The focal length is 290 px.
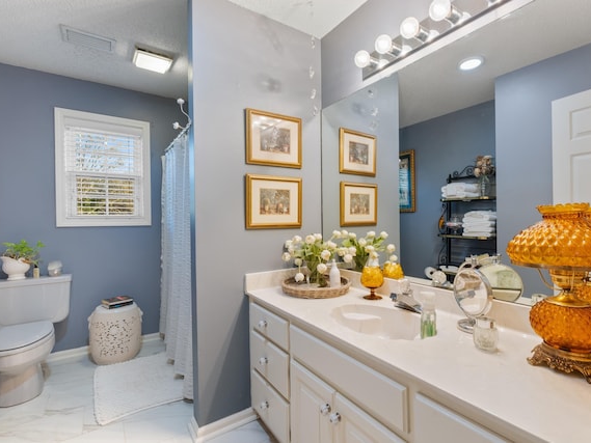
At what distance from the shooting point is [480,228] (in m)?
1.15

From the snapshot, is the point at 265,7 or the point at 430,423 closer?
the point at 430,423

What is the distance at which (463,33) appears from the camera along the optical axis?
3.91 feet

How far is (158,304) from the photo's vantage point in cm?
293

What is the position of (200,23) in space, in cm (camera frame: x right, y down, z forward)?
(-51, -109, 159)

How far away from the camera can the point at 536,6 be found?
3.18ft

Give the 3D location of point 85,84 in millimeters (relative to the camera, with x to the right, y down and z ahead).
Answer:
(-1841, -1207, 2608)

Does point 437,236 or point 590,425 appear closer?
point 590,425

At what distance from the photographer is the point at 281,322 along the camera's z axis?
4.46 ft

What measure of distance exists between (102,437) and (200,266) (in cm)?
110

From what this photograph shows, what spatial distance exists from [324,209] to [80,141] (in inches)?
89.5

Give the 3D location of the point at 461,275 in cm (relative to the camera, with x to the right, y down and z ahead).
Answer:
(61, 20, 103)

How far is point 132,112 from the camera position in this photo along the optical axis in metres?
2.79

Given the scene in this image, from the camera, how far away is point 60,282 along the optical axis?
94.4 inches

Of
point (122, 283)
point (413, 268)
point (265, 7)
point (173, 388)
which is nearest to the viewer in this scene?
point (413, 268)

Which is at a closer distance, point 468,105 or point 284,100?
point 468,105

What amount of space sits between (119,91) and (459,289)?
3167 millimetres

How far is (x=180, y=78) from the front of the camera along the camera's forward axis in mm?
2555

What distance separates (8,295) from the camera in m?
2.23

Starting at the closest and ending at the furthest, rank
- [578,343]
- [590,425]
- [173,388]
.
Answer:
[590,425]
[578,343]
[173,388]

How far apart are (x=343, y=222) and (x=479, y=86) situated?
3.32ft

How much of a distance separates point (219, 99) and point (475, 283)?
5.07ft

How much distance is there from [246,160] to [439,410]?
4.82ft
